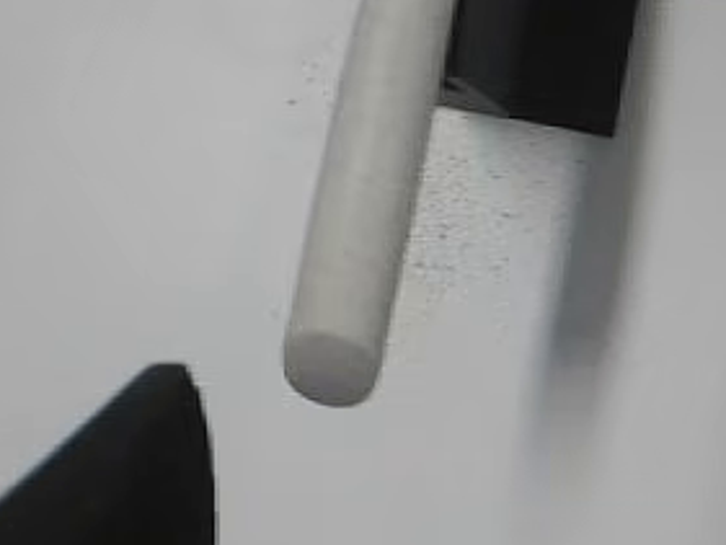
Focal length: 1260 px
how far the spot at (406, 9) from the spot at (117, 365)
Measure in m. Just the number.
0.205
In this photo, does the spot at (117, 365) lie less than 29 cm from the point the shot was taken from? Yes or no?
No
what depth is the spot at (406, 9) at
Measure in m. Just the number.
0.233
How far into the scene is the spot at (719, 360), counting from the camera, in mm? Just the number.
361
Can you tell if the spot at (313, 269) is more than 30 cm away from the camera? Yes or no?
No
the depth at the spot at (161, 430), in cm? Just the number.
10.7
